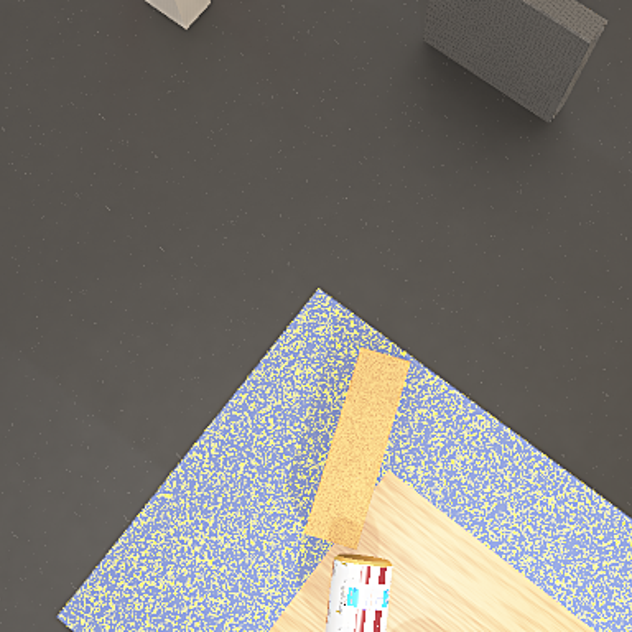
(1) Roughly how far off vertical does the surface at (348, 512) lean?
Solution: about 90°
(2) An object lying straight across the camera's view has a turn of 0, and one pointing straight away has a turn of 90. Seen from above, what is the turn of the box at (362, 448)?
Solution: about 72°
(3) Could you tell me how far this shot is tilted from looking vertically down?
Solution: about 14°
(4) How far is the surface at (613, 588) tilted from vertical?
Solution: about 90°
